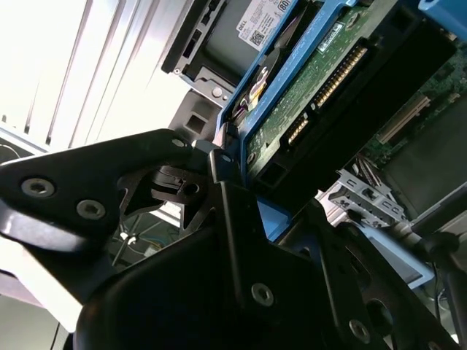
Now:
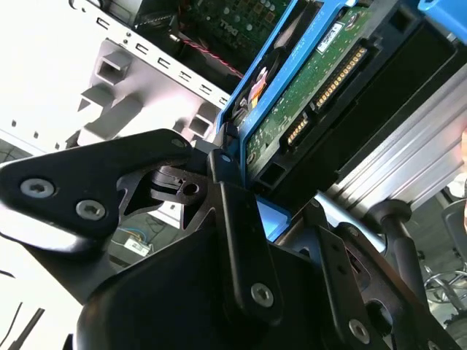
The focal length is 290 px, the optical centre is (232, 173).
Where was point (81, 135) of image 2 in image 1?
hidden
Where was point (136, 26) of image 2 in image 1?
hidden
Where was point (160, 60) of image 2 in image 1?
hidden
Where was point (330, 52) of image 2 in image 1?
moved
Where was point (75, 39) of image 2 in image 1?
[160, 90]
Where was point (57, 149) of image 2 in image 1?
hidden
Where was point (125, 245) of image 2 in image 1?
[144, 253]
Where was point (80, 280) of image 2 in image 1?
on the gripper
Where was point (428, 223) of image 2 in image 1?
hidden
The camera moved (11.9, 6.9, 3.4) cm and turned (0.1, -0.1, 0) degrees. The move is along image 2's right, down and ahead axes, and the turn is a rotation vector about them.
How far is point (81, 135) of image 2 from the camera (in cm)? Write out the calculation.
Same point in image 1: hidden, so can't triangulate
Depth by eye ~ 34.1 cm
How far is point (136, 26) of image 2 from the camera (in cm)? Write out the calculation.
Same point in image 1: hidden, so can't triangulate
Depth by eye ~ 26.9 cm
